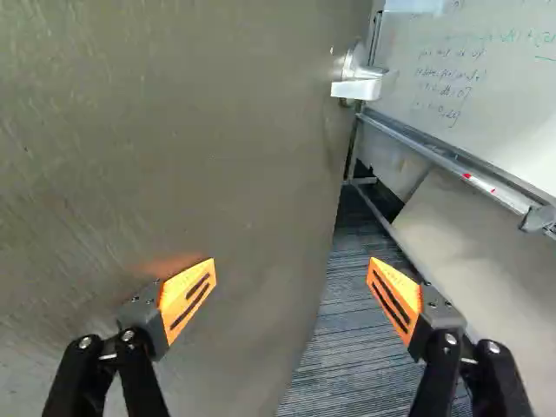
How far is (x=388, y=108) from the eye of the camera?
1.229 meters

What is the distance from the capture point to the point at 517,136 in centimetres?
61.9

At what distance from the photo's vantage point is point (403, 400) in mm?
767

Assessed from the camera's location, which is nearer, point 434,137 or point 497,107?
point 497,107

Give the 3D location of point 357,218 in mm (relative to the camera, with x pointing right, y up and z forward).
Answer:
(563, -15, 1606)

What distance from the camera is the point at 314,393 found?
0.784 metres

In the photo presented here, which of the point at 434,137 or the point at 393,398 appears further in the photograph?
the point at 434,137

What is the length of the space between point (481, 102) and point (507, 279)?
2.256 ft

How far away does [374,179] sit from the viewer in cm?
189.0

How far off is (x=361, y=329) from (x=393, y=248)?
0.623 metres

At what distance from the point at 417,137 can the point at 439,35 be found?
417mm

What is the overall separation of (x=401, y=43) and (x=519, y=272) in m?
1.198

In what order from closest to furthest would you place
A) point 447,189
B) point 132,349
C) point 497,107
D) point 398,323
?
point 132,349, point 398,323, point 497,107, point 447,189

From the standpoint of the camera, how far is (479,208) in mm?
910

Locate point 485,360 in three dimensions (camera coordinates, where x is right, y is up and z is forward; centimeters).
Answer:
(9.4, -6.8, 9.3)

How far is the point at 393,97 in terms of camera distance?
3.833ft

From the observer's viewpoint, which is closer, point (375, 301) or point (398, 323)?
point (398, 323)

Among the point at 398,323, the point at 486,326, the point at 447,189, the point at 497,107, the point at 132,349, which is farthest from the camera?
the point at 447,189

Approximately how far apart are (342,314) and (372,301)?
0.182 m

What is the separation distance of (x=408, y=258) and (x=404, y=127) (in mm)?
747

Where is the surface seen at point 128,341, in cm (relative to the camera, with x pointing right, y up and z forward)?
(-7.6, -6.1, 9.9)

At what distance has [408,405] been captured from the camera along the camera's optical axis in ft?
2.472

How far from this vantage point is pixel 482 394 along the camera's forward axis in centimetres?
9.2
